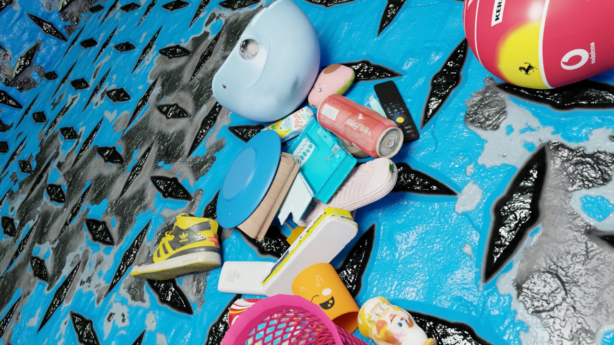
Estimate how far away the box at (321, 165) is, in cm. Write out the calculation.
Endpoints: (339, 140), (277, 218)
True size ≈ 18.3 cm
Size in pixels = sqrt((339 - 277)^2 + (218 - 140)^2) = 100 px
Focal length ≈ 440 px
Depth = focal length * true size / size in pixels = 440 * 18.3 / 100 = 80.5 cm
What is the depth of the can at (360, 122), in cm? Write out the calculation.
Endpoints: (319, 104), (400, 148)
True size ≈ 15.8 cm
Size in pixels = sqrt((400 - 319)^2 + (148 - 104)^2) = 92 px
Depth = focal length * true size / size in pixels = 440 * 15.8 / 92 = 75.6 cm
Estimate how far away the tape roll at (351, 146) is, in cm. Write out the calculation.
Endpoints: (365, 106), (364, 158)
True size ≈ 9.6 cm
Size in pixels = sqrt((365 - 364)^2 + (158 - 106)^2) = 52 px
Depth = focal length * true size / size in pixels = 440 * 9.6 / 52 = 81.2 cm
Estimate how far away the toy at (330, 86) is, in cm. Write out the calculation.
Endpoints: (345, 66), (315, 107)
True size ≈ 10.8 cm
Size in pixels = sqrt((345 - 315)^2 + (107 - 66)^2) = 51 px
Depth = focal length * true size / size in pixels = 440 * 10.8 / 51 = 93.2 cm
